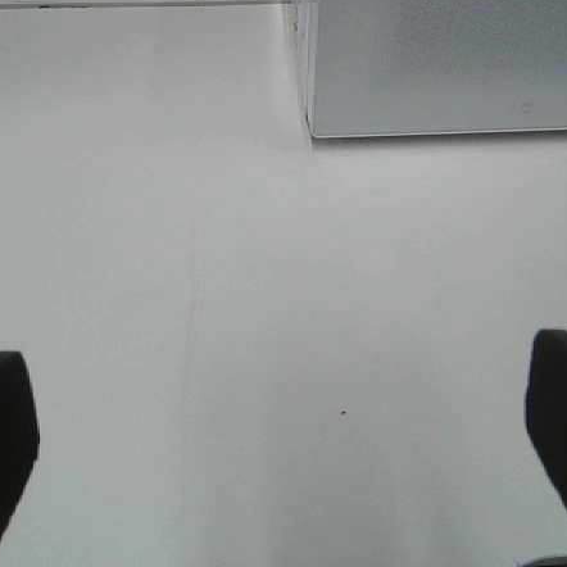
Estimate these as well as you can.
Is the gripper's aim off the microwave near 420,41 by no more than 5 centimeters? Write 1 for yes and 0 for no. 0
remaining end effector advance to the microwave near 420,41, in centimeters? 38.4 centimeters.
